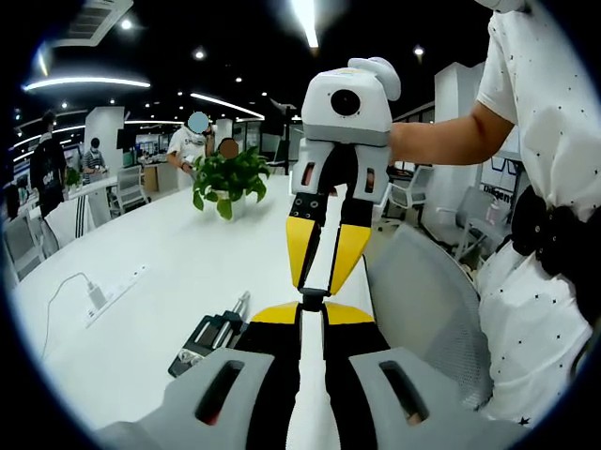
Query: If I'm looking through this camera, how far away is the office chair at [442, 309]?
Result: Roughly 23.9 centimetres.
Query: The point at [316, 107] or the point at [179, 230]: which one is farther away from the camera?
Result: The point at [179, 230].
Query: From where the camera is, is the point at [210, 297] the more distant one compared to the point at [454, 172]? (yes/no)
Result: No.
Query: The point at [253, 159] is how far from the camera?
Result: Roughly 75.3 centimetres.
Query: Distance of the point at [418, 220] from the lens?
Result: Roughly 250.7 centimetres.
